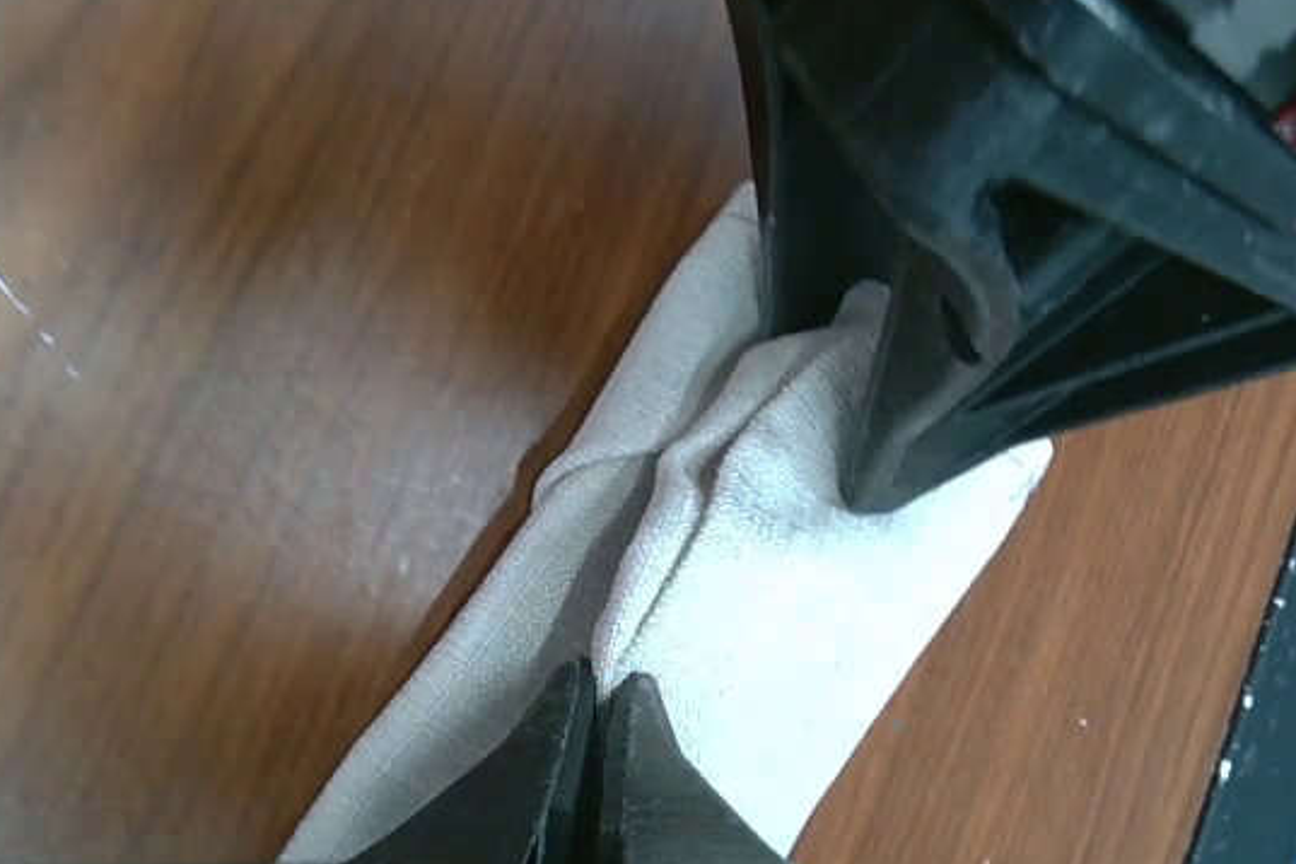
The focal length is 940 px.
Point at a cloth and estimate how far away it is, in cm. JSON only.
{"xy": [686, 551], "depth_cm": 15.3}
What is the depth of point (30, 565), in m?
0.134
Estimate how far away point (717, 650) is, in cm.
15.7
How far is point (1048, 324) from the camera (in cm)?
12.6
